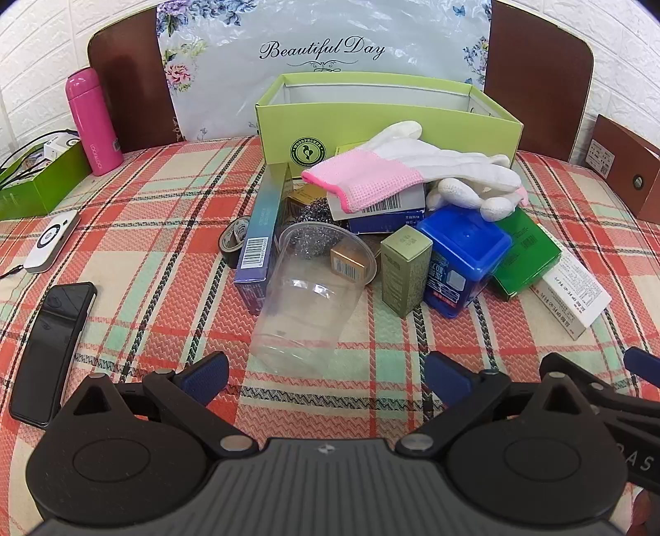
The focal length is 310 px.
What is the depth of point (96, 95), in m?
0.320
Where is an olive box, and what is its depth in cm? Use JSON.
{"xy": [404, 268], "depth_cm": 16.7}
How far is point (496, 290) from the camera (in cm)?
21.9
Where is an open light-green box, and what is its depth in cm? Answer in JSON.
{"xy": [371, 123], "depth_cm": 26.3}
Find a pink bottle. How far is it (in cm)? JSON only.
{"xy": [93, 123], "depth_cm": 34.1}
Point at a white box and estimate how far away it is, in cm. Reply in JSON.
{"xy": [573, 292], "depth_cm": 19.1}
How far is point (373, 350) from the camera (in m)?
0.189
